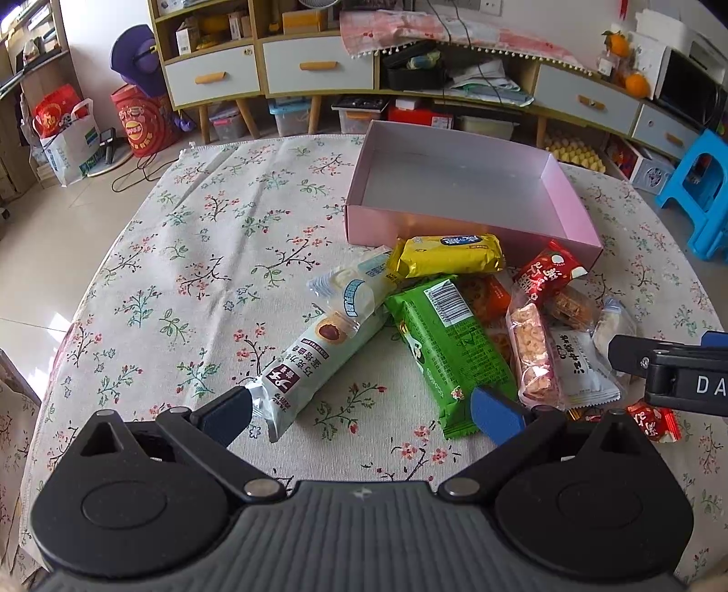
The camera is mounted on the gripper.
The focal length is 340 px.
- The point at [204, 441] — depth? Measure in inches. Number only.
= 3
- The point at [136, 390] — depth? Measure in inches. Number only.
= 9
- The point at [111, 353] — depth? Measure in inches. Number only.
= 10
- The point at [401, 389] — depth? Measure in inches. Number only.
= 9
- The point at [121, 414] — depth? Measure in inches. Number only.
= 8
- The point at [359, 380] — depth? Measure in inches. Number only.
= 9
